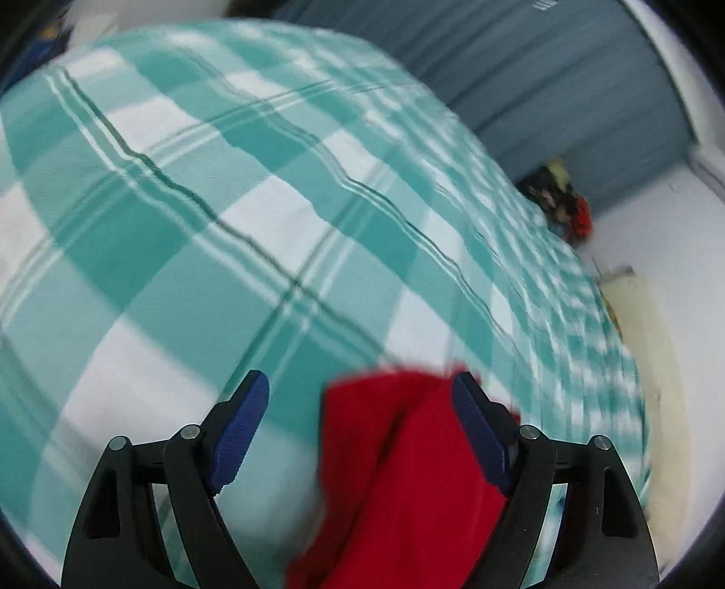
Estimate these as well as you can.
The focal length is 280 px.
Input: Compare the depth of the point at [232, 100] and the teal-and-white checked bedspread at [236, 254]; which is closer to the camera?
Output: Should be the teal-and-white checked bedspread at [236, 254].
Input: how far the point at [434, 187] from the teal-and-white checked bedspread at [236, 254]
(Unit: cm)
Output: The distance is about 36.9 cm.
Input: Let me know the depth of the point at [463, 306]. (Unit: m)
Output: 0.341 m or so.
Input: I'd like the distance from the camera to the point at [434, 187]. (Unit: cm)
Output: Close to 44.1 cm.
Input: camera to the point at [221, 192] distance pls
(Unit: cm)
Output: Roughly 18.8 cm from the viewpoint.
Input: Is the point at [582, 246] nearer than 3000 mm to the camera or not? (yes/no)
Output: yes
